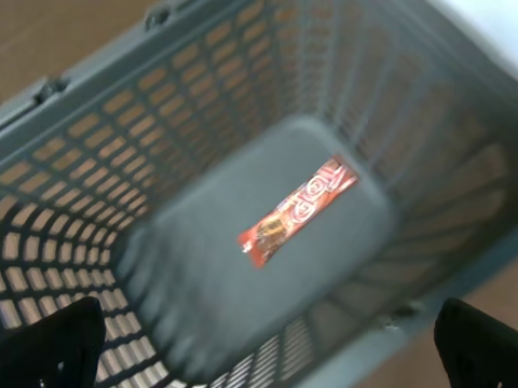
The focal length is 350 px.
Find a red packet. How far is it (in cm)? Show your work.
Location: (262, 238)
Edges: (248, 253), (346, 165)
Apparent size = √((346 - 248)² + (253 - 165)²) = 132 px
Physical size ≈ 17.7 cm
Depth = focal length · physical size / apparent size = 350 · 17.7 / 132 = 46.9 cm
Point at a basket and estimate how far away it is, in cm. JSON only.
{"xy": [97, 192], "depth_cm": 38.6}
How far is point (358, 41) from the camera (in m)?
0.324
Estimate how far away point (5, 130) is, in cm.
26.3
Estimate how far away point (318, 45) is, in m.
0.374
